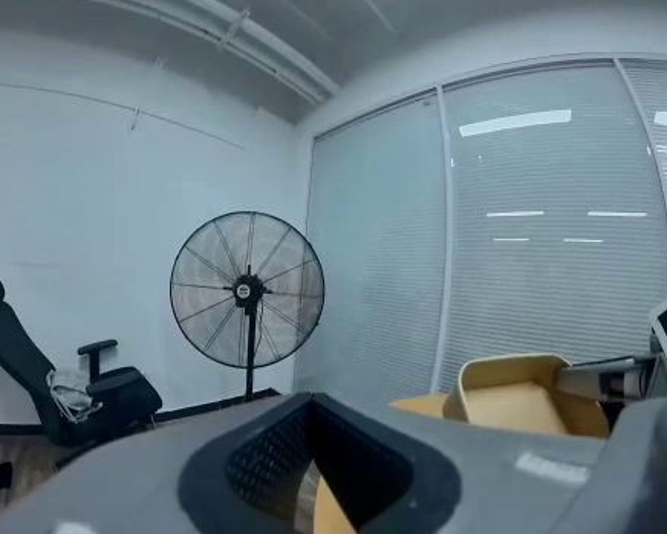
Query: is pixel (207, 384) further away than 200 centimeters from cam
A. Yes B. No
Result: B.
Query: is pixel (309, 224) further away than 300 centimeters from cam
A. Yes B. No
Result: B.
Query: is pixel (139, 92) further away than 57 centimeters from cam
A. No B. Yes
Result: B.
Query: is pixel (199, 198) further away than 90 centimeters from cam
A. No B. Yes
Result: B.
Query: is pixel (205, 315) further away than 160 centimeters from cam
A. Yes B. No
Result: B.
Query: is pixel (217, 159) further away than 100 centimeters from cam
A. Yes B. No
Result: A.
